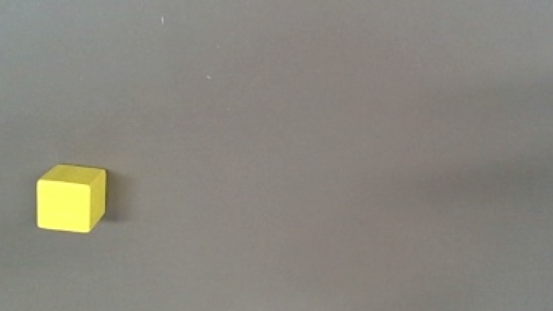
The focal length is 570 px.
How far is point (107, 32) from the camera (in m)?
0.534
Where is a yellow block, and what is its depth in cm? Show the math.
Position in the image: (70, 200)
Edge pixels: (36, 194), (107, 202)
Span in the image = sqrt((107 - 36)^2 + (202 - 194)^2) = 71 px
Actual span: about 6.6 cm
Depth = focal length * actual span / span in the image = 570 * 6.6 / 71 = 53.0 cm
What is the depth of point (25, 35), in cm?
53.3
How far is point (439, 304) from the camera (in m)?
0.623
